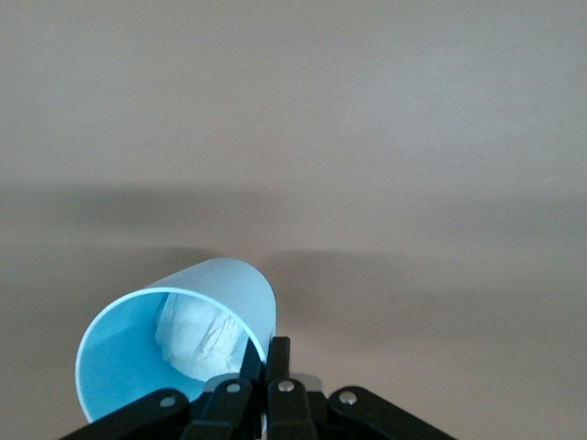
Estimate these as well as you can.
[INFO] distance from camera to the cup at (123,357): 0.163 meters
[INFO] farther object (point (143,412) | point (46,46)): Point (46,46)
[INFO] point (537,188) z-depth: 0.261 meters
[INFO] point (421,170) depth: 0.260 meters
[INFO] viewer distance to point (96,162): 0.259 meters
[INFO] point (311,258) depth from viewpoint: 0.271 meters
